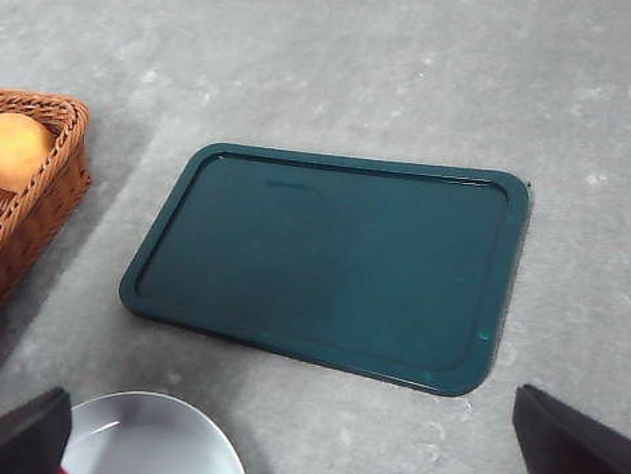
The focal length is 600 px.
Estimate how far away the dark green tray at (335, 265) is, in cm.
44.8
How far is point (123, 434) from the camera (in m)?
0.38
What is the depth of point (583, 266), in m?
0.37
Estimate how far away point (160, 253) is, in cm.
46.2
